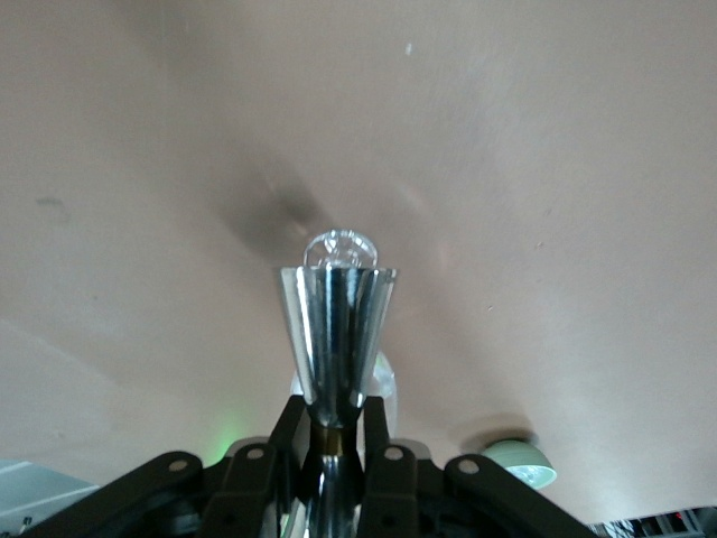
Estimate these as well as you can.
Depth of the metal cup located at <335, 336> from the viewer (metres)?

0.115 m

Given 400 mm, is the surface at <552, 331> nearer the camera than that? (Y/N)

N

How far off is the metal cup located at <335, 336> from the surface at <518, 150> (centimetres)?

28.1 cm

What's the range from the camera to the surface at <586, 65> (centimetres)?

29.2 cm

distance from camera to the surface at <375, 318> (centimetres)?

11.9 cm

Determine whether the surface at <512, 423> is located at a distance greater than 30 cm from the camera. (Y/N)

Y

